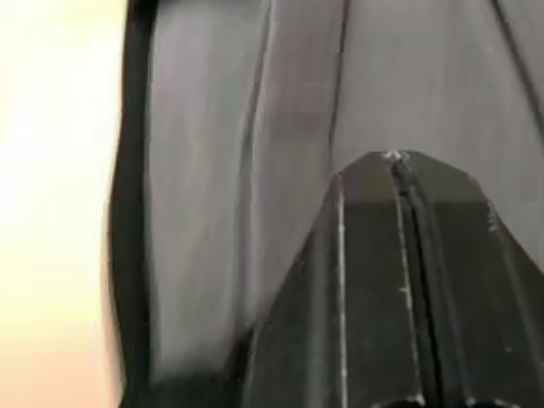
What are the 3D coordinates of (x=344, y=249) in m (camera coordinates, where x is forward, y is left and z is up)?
(0.067, -0.007, -0.004)

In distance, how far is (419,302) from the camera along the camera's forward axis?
0.209ft

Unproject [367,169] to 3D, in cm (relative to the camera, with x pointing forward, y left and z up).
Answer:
(8.4, -1.1, 0.4)

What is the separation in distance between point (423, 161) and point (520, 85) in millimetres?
62

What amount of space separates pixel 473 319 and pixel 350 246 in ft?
0.04

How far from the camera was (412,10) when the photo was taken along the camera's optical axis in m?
0.15

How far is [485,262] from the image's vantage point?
66mm

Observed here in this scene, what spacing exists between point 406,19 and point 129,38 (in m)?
0.10

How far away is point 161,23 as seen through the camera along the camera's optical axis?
8.46 inches

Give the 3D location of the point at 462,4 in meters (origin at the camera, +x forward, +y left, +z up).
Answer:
(0.150, -0.040, 0.042)

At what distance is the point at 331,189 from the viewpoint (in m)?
0.08

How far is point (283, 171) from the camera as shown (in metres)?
0.13

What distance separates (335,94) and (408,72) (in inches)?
0.60

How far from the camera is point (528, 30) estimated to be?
0.14 m

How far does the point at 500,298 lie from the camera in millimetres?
63

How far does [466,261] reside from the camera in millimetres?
66
